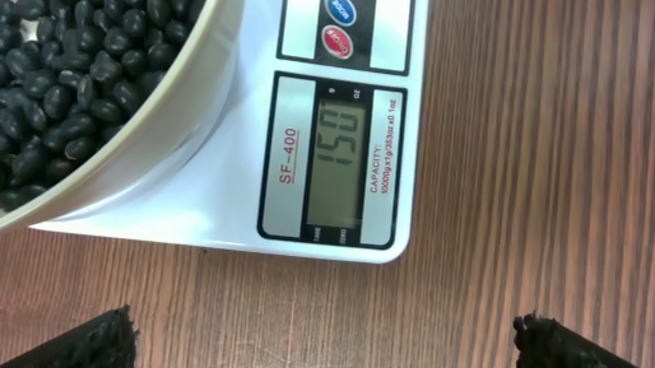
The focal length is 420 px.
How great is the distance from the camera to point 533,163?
0.603ft

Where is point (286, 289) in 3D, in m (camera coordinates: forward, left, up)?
(0.183, 0.018, -0.047)

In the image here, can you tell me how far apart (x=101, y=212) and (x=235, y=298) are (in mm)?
65

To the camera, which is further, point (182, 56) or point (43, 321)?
point (43, 321)

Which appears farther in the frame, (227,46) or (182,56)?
(227,46)

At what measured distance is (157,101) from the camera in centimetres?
8.7

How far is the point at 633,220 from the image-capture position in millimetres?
180

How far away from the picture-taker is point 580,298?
0.18m

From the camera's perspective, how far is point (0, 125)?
133 mm

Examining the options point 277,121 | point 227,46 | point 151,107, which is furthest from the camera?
point 277,121

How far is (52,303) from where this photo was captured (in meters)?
0.19

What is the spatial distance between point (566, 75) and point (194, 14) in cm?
16.1

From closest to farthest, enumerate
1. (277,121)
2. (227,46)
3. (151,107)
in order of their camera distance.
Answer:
(151,107), (227,46), (277,121)

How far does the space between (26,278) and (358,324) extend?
0.15m

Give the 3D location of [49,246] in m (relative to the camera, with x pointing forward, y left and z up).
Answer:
(0.189, 0.126, -0.028)

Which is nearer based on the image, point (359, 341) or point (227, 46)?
point (227, 46)

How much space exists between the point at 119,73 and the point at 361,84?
0.09 m

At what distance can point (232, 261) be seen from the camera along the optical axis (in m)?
0.18

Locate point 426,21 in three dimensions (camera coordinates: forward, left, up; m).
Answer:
(0.177, -0.042, 0.070)

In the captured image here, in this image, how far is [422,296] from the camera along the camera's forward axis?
181 mm

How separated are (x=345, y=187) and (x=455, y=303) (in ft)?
0.23

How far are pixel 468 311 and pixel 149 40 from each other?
0.16 meters

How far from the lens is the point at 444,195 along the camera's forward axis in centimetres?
18.4
